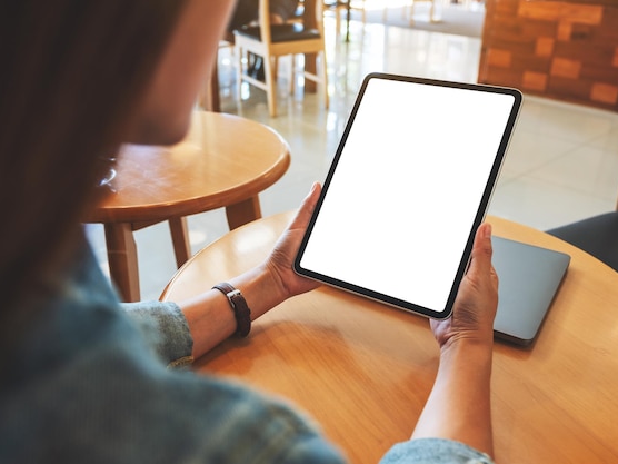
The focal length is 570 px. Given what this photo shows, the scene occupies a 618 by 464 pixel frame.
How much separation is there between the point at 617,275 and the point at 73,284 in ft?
2.53

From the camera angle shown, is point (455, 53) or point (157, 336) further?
point (455, 53)

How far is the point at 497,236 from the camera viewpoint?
35.1 inches

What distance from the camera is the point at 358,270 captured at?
709 millimetres

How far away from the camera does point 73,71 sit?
207mm

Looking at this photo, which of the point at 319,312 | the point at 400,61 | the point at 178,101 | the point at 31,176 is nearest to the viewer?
the point at 31,176

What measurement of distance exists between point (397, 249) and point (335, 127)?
2.67 m

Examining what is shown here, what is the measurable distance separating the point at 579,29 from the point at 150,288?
3.13 meters

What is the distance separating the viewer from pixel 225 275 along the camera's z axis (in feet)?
2.67

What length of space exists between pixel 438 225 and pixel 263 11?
277cm

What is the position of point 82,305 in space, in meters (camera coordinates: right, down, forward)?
(-0.10, 0.03, 0.25)

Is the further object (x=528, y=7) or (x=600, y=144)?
(x=528, y=7)

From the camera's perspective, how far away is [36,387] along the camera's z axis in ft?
0.75

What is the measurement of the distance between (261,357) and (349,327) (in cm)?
12

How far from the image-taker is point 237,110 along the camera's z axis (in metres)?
3.66

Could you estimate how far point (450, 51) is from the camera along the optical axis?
5.31m

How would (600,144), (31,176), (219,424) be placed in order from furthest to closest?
1. (600,144)
2. (219,424)
3. (31,176)

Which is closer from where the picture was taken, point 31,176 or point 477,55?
point 31,176

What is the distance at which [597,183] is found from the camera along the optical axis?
251 cm

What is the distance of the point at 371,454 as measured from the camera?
0.53 metres

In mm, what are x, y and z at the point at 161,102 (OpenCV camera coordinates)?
(-81, -71, 313)

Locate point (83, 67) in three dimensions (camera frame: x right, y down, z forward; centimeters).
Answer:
(-8, -6, 21)

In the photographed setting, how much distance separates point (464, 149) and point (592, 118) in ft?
10.5
